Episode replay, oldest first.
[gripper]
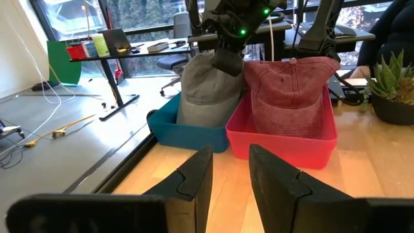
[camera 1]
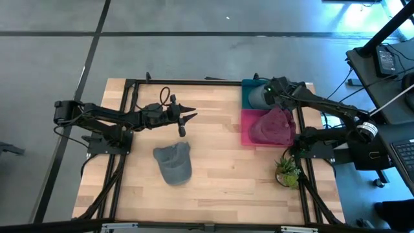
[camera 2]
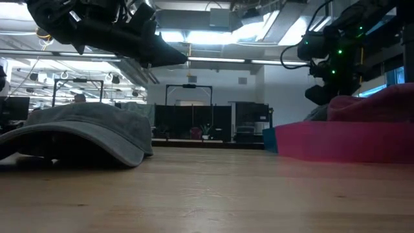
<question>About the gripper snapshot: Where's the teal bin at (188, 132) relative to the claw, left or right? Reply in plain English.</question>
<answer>It's left for the teal bin at (188, 132).</answer>
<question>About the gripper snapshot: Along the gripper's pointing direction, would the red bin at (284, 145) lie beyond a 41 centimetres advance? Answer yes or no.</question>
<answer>no</answer>
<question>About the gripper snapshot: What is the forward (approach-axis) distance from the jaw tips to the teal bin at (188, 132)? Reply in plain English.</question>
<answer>30.1 centimetres more.</answer>
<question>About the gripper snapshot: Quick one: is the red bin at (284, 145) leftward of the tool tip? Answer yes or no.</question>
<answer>no</answer>
